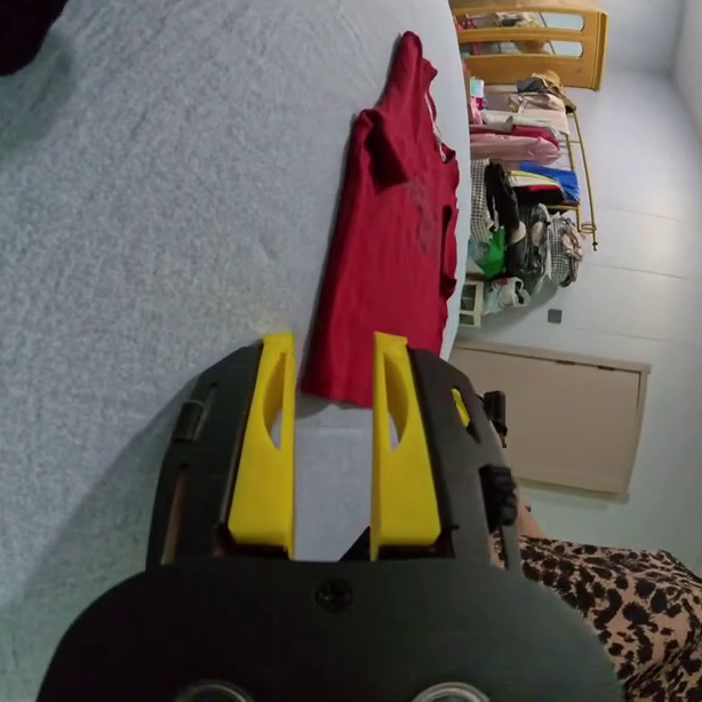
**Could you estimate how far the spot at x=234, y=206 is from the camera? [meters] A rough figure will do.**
~0.13 meters

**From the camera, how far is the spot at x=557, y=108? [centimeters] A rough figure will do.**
~196 centimeters

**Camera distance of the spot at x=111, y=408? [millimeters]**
~89 millimeters

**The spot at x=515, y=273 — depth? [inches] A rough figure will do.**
~80 inches

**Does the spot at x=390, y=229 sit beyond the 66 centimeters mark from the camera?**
no

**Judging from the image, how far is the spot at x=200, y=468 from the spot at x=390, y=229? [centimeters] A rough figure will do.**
~27 centimeters

